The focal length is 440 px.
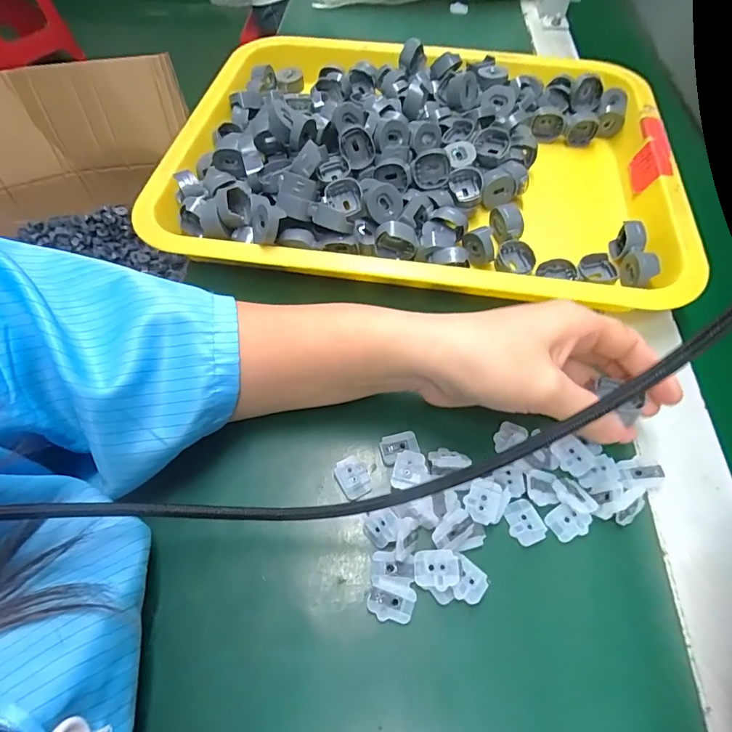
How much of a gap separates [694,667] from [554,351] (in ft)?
0.502

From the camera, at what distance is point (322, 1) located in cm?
55.6

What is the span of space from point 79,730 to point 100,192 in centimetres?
120.0

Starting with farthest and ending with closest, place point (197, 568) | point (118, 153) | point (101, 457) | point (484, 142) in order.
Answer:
1. point (118, 153)
2. point (484, 142)
3. point (197, 568)
4. point (101, 457)

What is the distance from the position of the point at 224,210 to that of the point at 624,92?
1.191ft

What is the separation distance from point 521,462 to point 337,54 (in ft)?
1.379

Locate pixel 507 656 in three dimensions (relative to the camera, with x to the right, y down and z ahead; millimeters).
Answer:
(71, 145, 220)

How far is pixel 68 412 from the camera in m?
0.221

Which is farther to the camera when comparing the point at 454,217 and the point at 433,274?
the point at 454,217

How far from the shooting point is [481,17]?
21.67 inches

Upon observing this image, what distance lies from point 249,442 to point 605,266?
0.268m

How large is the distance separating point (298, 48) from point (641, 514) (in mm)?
490

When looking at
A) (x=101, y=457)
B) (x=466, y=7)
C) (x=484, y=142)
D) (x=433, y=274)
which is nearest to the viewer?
(x=101, y=457)

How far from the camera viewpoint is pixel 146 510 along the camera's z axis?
18.3cm

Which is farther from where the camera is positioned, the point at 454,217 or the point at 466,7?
the point at 466,7

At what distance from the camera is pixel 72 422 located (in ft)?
0.731

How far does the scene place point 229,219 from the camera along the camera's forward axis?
30.0 cm

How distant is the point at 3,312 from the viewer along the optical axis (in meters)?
0.197

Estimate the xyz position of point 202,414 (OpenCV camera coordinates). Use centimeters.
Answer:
(-8.0, 2.4, 21.6)

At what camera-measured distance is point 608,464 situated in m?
0.242

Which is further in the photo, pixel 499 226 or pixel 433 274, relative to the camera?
pixel 499 226

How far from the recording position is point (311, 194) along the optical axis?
300mm

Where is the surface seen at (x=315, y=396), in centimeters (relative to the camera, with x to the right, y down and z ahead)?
(-2.7, 1.7, 23.7)
